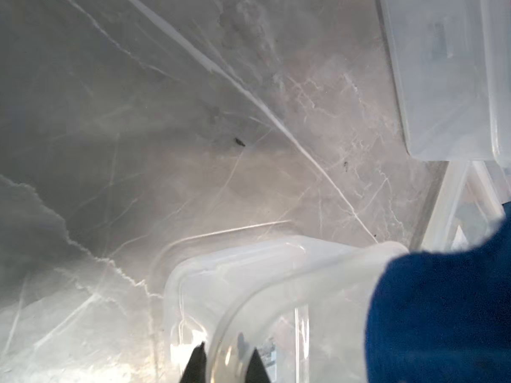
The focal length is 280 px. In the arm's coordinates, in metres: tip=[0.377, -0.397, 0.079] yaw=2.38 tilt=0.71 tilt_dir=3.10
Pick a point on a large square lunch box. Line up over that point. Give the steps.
Large square lunch box: at (452, 52)
Going straight down, the gripper lands at: (167, 304)
Offset right in the picture ≈ 0.180 m
Offset up in the picture ≈ 0.140 m
Picture right, in the arm's axes = (cos(yaw), sin(yaw)) = (cos(2.38), sin(2.38)) = (-0.724, 0.690)
Picture up, in the arm's axes = (-sin(yaw), cos(yaw)) = (-0.690, -0.724)
Move = offset right × picture right + offset up × picture up = 0.180 × (-0.724, 0.690) + 0.140 × (-0.690, -0.724) = (-0.227, 0.023) m
Target = tip + move = (0.377, -0.397) + (-0.227, 0.023) = (0.150, -0.374) m
Length of the move = √((-0.227)² + 0.023²) = 0.228 m
Lined up to begin with (within 0.02 m)? 0.228 ≥ 0.02, so no
